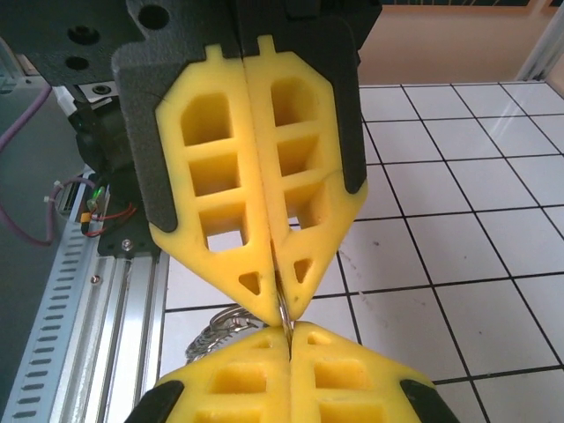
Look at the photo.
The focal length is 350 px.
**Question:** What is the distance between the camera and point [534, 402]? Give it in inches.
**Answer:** about 12.9 inches

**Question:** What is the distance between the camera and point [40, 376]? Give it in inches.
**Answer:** about 12.6 inches

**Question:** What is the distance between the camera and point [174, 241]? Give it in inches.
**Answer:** about 2.9 inches

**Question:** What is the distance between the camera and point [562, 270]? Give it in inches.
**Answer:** about 16.4 inches

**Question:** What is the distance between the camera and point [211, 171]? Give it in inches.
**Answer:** about 3.2 inches

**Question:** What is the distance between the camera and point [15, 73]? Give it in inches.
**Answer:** about 23.7 inches

